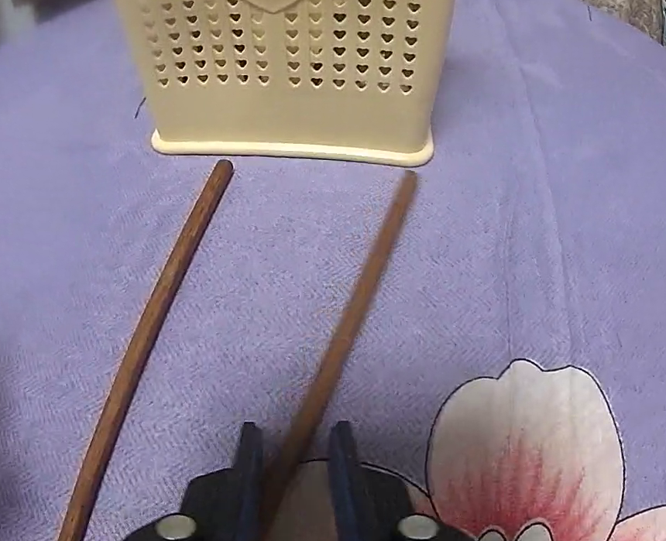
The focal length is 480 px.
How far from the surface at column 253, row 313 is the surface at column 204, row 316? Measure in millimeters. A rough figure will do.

16 mm.

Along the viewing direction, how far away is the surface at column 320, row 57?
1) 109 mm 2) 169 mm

2

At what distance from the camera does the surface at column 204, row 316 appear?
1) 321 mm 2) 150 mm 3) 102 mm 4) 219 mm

2

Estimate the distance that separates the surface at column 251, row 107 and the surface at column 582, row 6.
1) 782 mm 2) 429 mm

2

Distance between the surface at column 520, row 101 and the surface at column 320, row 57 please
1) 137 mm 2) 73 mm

1

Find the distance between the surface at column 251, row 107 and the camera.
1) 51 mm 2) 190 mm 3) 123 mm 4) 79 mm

2

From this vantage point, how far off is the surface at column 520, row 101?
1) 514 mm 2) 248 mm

2

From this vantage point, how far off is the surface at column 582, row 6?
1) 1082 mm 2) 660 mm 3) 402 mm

3

